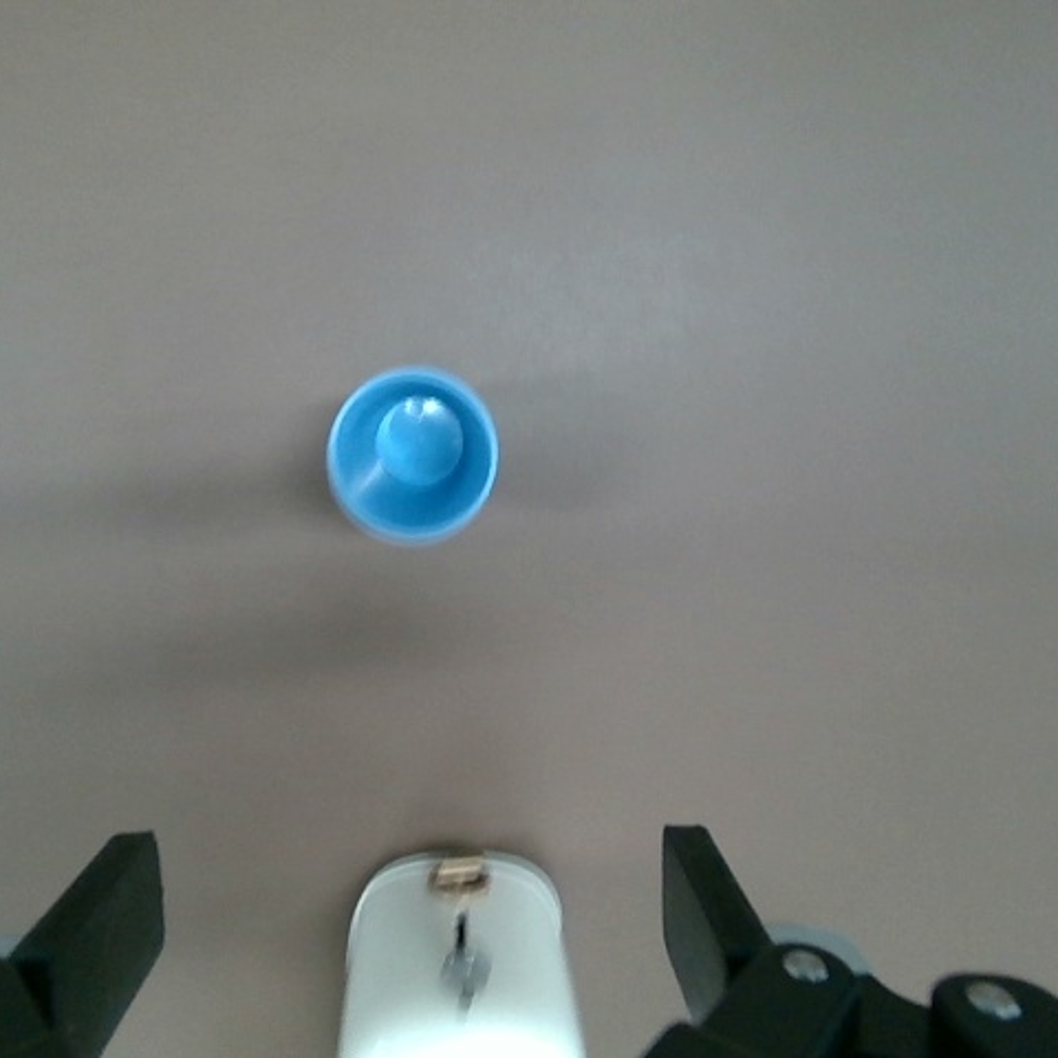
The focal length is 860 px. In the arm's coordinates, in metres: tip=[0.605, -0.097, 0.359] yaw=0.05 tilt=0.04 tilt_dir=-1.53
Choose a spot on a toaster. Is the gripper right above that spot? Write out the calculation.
Toaster: pixel (459, 959)
Where the gripper would land: (445, 540)
Error right in the picture ~ 0.006 m
Error up in the picture ~ -0.220 m
Picture right, in the arm's axes = (cos(yaw), sin(yaw)) = (cos(0.05), sin(0.05)) = (0.999, 0.050)
Picture up, in the arm's axes = (-sin(yaw), cos(yaw)) = (-0.050, 0.999)
Move = error right * picture right + error up * picture up = 0.006 * (0.999, 0.050) + (-0.220) * (-0.050, 0.999) = (0.017, -0.219) m
Target = tip + move = (0.605, -0.097) + (0.017, -0.219) = (0.622, -0.316) m
Length of the move = sqrt(0.017**2 + (-0.219)**2) = 0.220 m
Lined up (within 0.02 m)? 0.220 >= 0.02, so no
